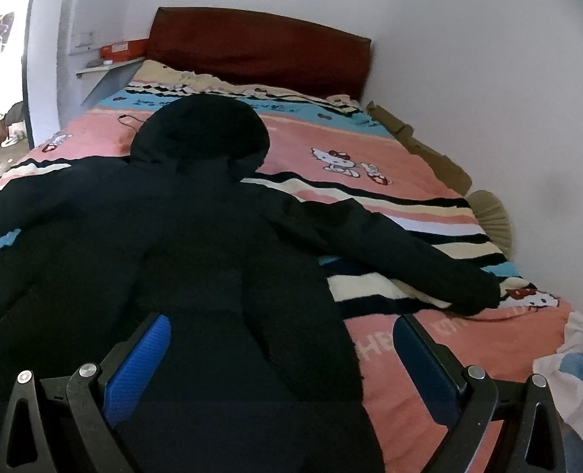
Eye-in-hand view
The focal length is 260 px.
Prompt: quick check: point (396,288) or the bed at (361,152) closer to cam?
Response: point (396,288)

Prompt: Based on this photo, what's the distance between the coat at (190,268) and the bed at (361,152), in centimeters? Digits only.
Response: 84.3

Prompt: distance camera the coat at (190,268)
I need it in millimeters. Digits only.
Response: 309

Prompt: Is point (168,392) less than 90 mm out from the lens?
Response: no

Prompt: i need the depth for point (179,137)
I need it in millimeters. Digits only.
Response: 553

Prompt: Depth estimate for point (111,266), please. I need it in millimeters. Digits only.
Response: 270

